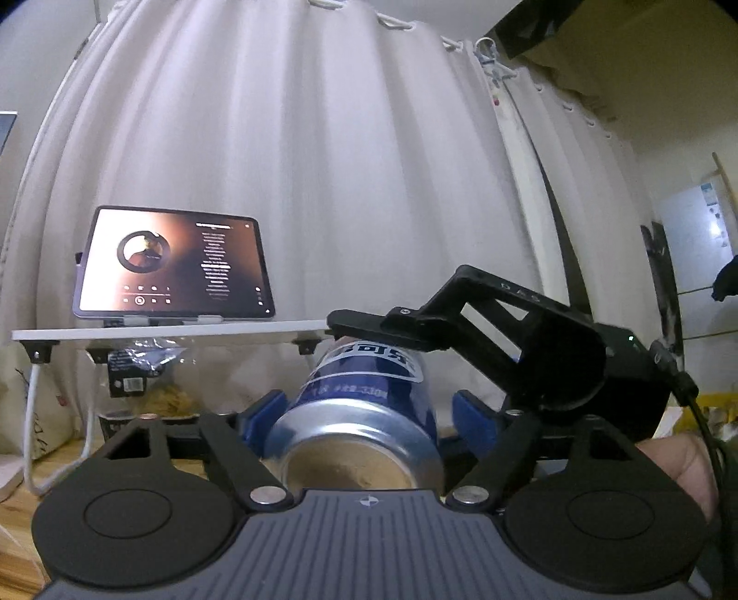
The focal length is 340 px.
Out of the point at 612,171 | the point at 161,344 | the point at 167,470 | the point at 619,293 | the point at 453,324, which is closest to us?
the point at 167,470

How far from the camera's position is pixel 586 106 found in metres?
1.62

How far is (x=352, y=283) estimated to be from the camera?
783 mm

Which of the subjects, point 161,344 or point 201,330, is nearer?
point 201,330

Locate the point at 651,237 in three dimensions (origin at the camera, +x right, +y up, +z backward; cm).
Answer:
(186.1, 49.7, -166.2)

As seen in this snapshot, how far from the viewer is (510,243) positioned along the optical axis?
980 mm

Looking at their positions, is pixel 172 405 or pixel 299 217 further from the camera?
pixel 299 217

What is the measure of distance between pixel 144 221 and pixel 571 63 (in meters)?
2.77

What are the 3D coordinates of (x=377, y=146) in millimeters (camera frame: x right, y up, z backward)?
(25, 450, -862)

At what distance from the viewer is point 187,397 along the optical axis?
620 millimetres

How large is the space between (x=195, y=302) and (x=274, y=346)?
14.67 inches

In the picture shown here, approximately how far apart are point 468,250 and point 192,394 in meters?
0.78

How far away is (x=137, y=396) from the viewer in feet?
1.80

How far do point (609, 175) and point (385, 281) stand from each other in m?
1.64

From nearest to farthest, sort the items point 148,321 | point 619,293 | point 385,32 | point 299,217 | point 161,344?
1. point 148,321
2. point 161,344
3. point 299,217
4. point 385,32
5. point 619,293

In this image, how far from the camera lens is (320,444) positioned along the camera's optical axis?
0.301ft

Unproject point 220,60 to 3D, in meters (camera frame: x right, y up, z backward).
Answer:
(-0.427, 0.727, -0.732)

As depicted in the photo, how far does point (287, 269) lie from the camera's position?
72.1 centimetres

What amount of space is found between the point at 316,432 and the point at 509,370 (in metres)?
0.11

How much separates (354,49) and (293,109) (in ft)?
1.29

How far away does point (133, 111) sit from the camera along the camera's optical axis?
2.061 ft

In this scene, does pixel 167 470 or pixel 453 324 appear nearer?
pixel 167 470

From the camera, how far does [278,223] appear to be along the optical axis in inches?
28.55
